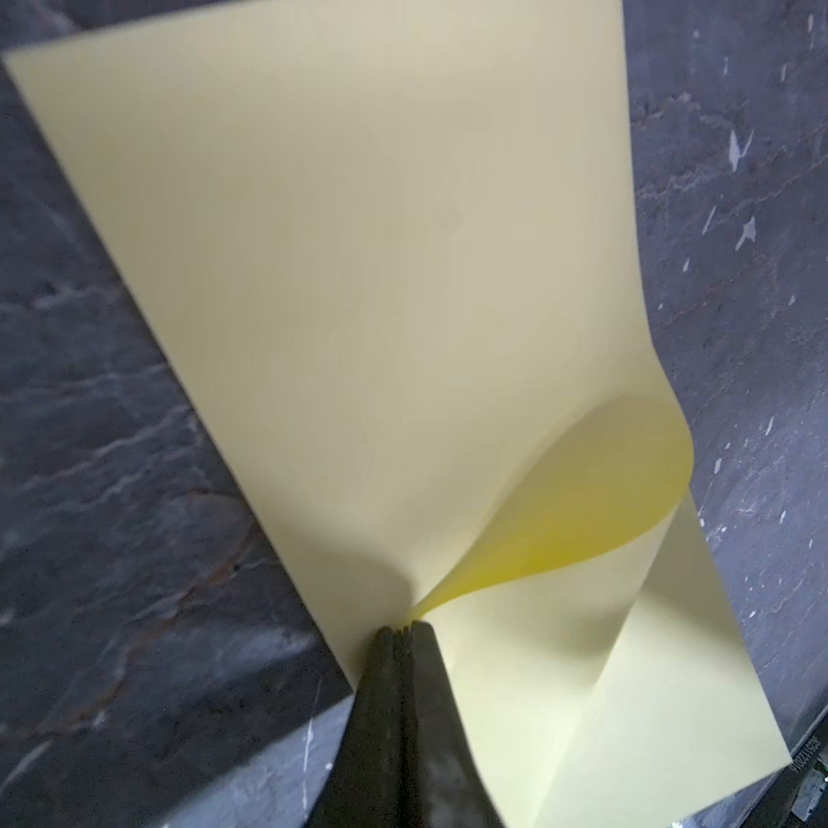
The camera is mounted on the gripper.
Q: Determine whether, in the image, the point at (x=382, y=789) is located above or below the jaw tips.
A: below
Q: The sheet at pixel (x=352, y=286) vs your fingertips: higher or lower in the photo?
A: higher
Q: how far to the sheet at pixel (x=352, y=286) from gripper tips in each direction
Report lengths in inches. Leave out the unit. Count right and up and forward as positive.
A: (-0.3, 2.7, 0.4)
